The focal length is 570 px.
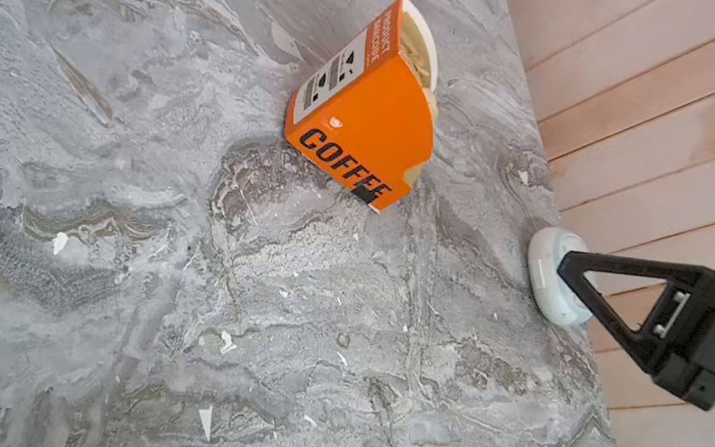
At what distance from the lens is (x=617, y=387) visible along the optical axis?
30.11 inches

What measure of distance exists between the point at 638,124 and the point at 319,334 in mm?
540

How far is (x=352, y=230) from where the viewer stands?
0.479 m

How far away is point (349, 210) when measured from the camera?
1.579ft

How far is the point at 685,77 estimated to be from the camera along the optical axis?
0.732 m

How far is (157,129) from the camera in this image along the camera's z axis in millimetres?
370

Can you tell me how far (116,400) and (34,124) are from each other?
15.5cm

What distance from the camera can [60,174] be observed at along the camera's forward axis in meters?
0.316

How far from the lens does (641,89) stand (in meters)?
0.762

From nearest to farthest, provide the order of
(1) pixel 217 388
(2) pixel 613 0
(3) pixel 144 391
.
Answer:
(3) pixel 144 391
(1) pixel 217 388
(2) pixel 613 0

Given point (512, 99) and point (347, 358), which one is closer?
point (347, 358)

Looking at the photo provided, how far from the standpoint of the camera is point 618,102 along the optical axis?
0.779 m

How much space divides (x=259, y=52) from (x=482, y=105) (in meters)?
0.322

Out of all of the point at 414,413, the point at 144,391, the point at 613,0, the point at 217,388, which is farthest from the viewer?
the point at 613,0

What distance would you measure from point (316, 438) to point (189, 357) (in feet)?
0.370

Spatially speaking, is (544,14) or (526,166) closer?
(526,166)

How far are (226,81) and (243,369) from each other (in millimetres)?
199

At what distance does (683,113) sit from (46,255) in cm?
71.6

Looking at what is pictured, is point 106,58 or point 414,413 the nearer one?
point 106,58

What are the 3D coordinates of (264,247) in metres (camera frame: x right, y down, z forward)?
(-0.070, 0.018, 0.407)

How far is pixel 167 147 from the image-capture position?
0.372 meters

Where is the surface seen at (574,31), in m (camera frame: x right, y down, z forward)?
(0.281, -0.234, 0.816)

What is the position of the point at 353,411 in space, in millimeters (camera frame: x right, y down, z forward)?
(-5, 135, 425)
